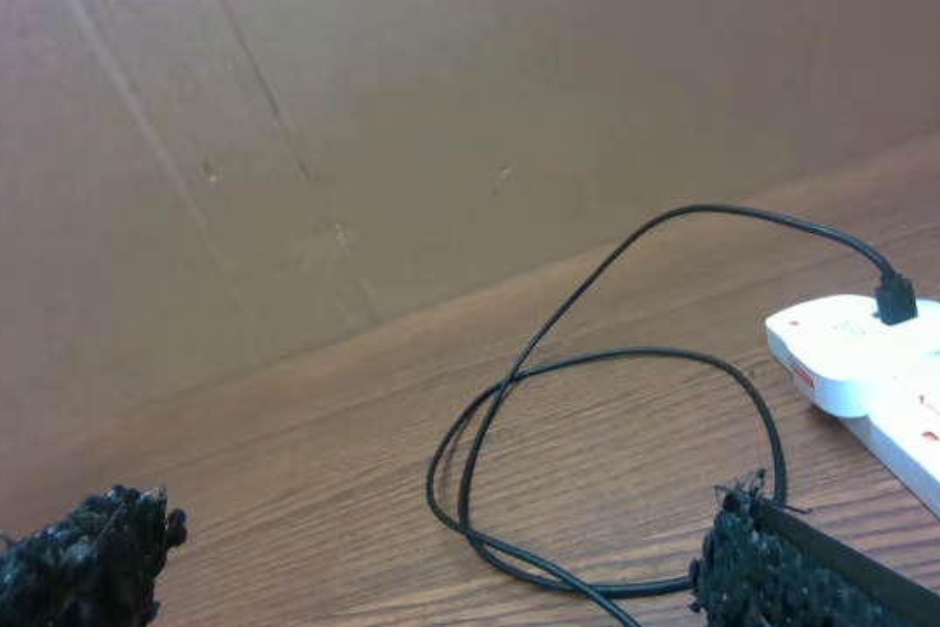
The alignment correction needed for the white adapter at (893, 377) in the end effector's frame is 21 centimeters to the right and 6 centimeters down.
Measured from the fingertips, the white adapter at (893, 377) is 26 centimeters away.
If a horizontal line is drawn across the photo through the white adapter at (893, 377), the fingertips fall below it.
